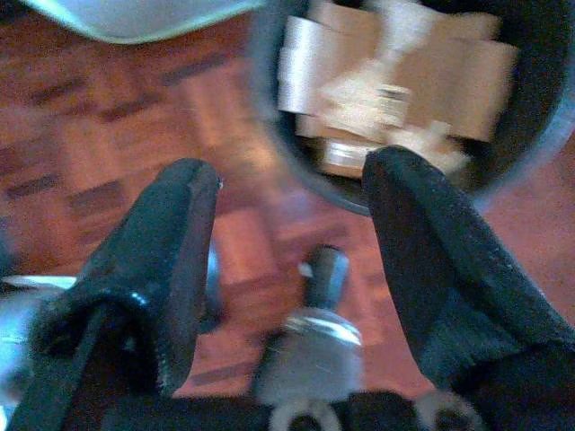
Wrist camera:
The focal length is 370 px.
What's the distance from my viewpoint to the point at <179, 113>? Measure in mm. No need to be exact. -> 646 mm.
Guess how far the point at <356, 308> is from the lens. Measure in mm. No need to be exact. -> 613 mm.
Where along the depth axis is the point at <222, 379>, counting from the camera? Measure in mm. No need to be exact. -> 670 mm.
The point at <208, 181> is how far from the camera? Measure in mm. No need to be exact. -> 85 mm.
